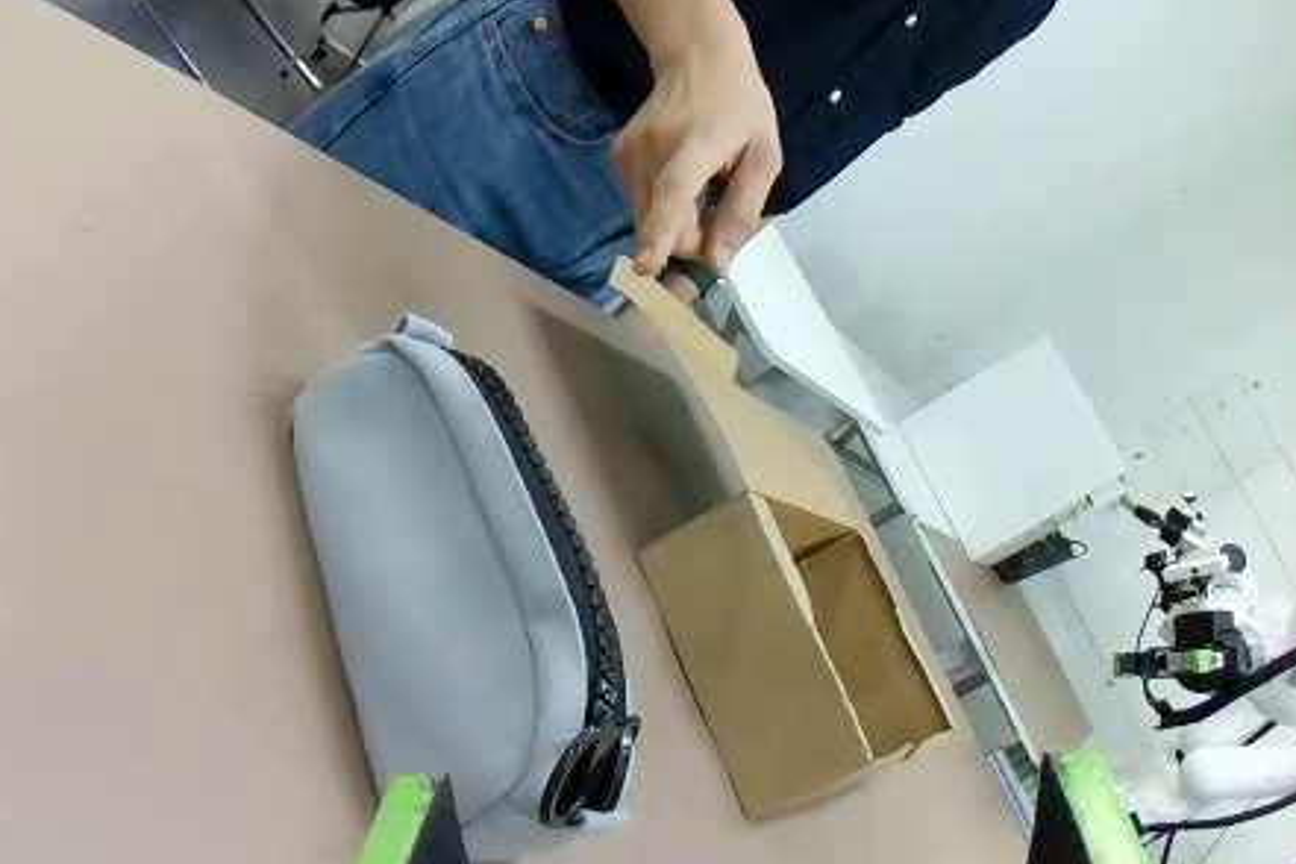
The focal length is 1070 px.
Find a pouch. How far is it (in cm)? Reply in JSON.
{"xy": [439, 592], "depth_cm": 37.2}
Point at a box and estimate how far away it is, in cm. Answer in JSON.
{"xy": [759, 665], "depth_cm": 61.9}
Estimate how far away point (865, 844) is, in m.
0.74
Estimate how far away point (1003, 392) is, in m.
2.54
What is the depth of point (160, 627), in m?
0.32
